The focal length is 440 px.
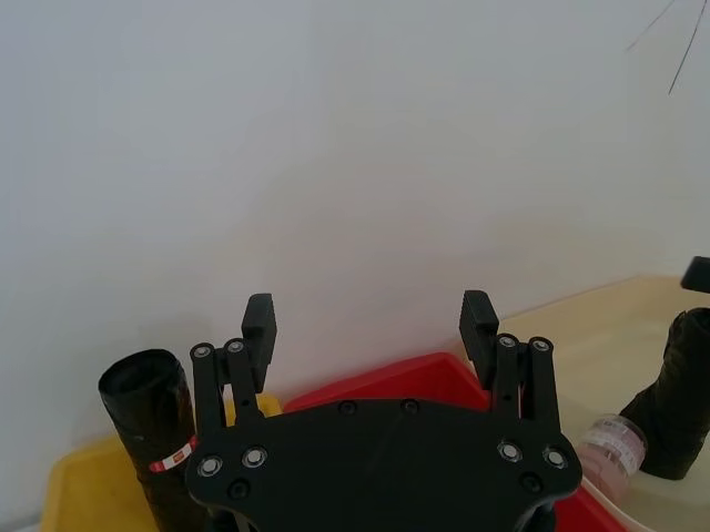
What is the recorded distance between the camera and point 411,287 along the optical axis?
1.365 feet

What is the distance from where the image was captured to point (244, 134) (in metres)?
0.299

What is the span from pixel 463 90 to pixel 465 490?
32.3cm

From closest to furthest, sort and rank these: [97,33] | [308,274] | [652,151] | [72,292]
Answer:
[97,33], [72,292], [308,274], [652,151]

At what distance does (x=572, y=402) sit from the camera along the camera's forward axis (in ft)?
1.653

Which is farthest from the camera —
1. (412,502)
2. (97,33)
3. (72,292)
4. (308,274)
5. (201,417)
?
(308,274)

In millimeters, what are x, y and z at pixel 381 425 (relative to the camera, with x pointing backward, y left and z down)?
(-112, -7, 40)

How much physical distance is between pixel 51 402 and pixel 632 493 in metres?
0.508

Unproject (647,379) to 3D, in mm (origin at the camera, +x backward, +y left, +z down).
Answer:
(-537, -365, 139)

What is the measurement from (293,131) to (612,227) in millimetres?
396

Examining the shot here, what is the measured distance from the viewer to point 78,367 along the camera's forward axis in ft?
1.090

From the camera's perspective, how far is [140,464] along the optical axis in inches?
12.20

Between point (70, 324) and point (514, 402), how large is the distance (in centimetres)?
31.2

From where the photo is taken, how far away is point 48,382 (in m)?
0.328

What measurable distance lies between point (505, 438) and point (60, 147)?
28.3 cm

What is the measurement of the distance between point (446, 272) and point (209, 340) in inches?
8.96

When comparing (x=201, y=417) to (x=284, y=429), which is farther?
(x=201, y=417)

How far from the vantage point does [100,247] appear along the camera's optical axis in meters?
0.295

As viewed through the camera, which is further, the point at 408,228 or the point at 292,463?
the point at 408,228

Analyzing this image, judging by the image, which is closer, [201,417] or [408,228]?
[201,417]

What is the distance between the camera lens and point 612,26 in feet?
1.222

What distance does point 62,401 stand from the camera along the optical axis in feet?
1.114

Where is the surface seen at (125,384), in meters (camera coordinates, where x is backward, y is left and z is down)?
(-0.296, 0.156, 0.080)
